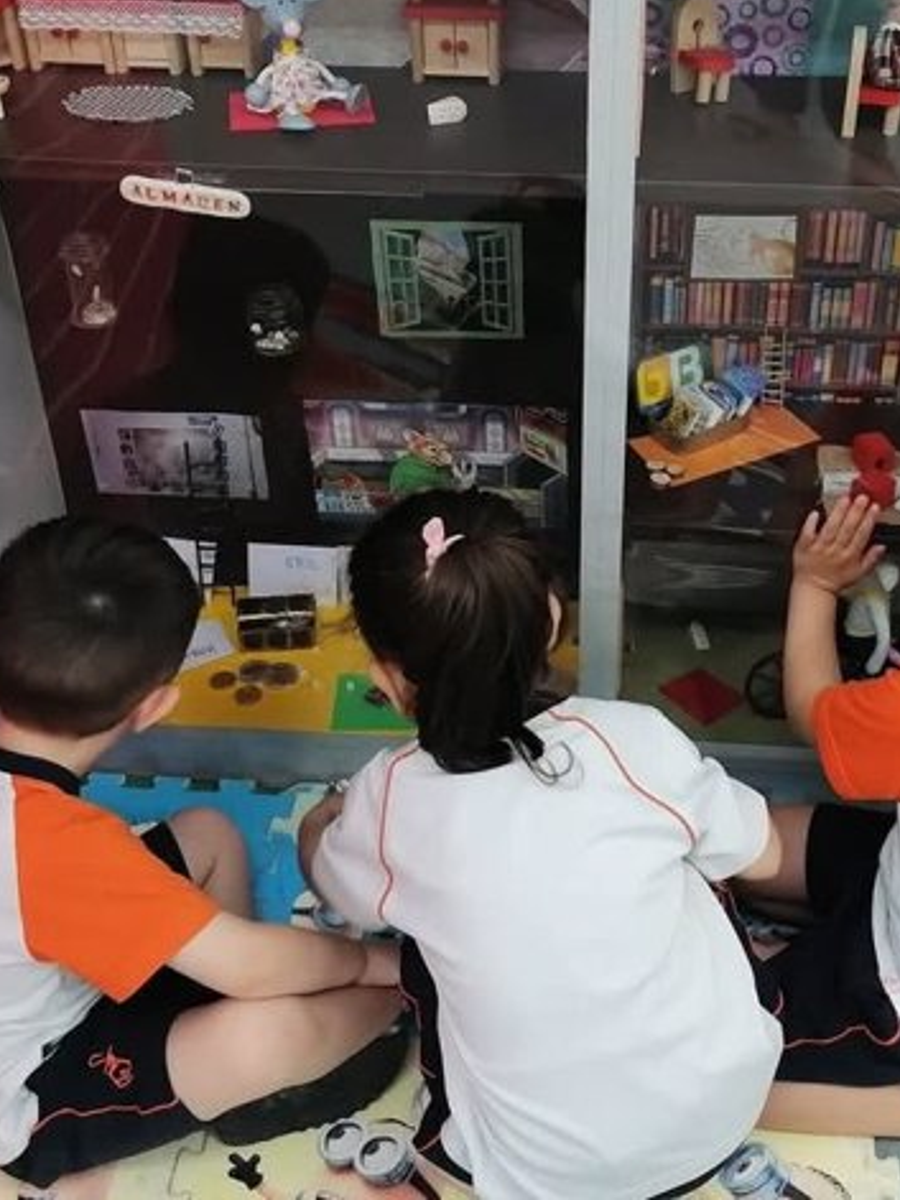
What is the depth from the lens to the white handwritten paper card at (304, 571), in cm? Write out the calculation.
Opposite edges: (247, 574), (348, 577)
True size across the view: about 13.1 cm
Size in the image = sqrt((348 - 247)^2 + (577 - 574)^2) = 101 px
Focal length: about 1550 px
Depth = focal length * true size / size in the image = 1550 * 13.1 / 101 = 201.0 cm
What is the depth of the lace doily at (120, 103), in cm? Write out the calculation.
Opposite edges: (62, 103), (193, 103)
True size across the view: about 13.4 cm
Size in the image = 193 - 62 = 131 px
Depth = focal length * true size / size in the image = 1550 * 13.4 / 131 = 158.5 cm
